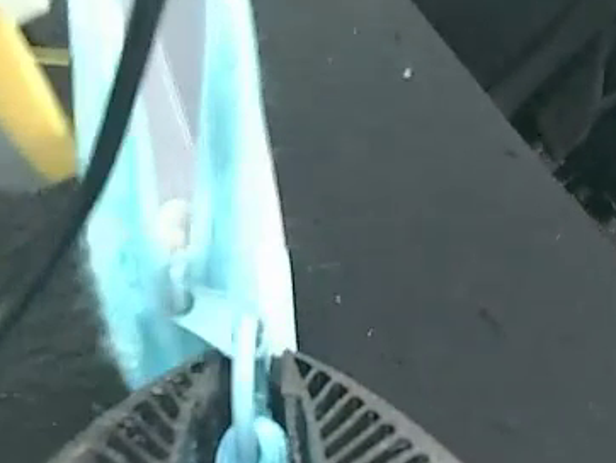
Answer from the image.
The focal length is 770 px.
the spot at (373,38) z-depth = 0.442 metres
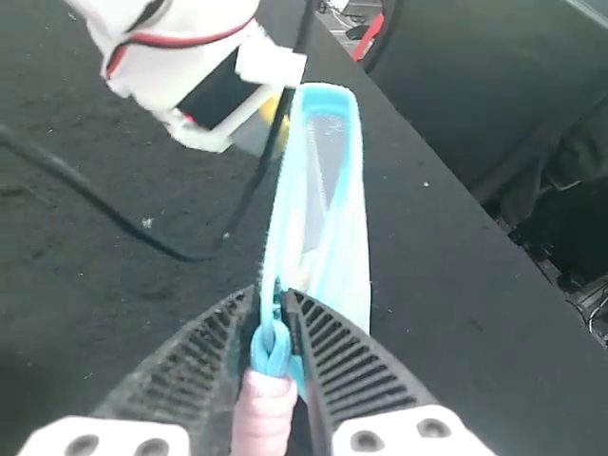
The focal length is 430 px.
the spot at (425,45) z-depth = 0.719 metres
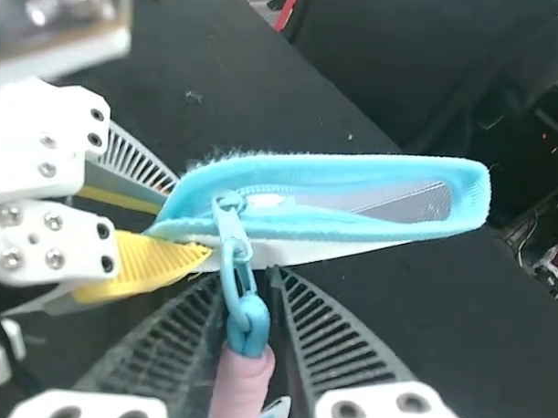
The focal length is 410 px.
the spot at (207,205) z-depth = 0.155 metres
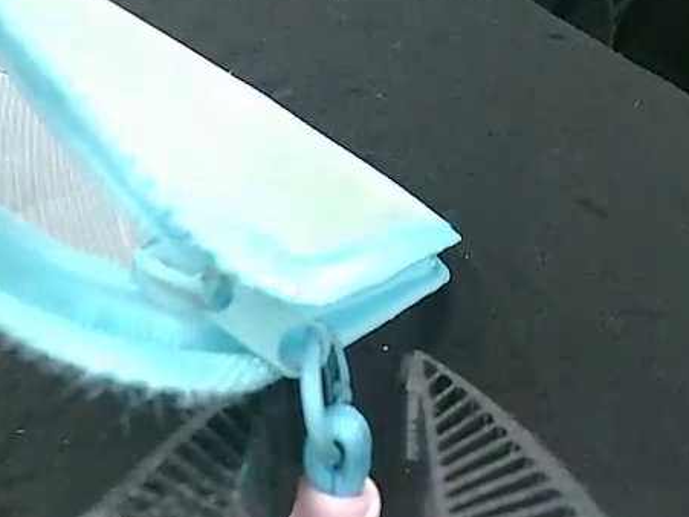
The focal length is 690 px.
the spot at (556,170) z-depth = 0.319 metres
